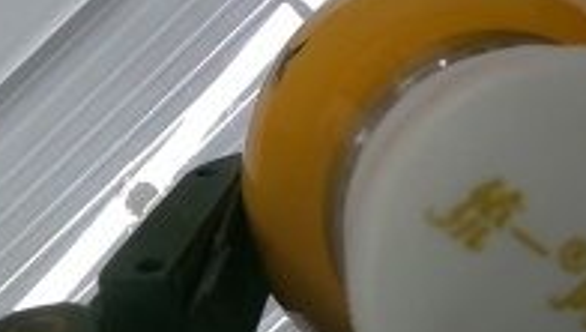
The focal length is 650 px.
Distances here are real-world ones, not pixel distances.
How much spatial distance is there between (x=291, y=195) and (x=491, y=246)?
0.034m

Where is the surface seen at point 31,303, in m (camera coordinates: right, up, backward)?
(-0.104, -0.056, -0.283)

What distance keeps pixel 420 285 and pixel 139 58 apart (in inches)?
9.16

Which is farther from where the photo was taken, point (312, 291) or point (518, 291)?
point (312, 291)

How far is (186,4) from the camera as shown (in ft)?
0.865

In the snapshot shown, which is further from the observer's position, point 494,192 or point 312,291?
point 312,291

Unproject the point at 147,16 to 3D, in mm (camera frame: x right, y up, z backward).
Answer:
(-55, 59, -266)

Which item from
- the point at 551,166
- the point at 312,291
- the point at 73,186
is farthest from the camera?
the point at 73,186

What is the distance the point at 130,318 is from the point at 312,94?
0.105 ft

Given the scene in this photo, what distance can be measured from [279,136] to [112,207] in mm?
207

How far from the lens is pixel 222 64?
26.5 centimetres

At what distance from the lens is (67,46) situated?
0.270 m

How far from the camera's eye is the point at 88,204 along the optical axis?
0.277 metres

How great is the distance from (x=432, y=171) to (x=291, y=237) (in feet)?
0.109

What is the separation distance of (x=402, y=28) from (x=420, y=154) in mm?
29

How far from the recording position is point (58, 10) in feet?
0.881

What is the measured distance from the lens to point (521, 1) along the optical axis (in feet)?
0.251

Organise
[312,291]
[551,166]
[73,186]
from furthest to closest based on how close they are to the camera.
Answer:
[73,186] → [312,291] → [551,166]

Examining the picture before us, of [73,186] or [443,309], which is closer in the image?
[443,309]

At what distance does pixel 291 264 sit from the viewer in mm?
83

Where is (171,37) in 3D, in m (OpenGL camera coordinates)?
(-0.046, 0.051, -0.266)

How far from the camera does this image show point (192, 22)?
264mm

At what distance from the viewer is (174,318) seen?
7.2cm
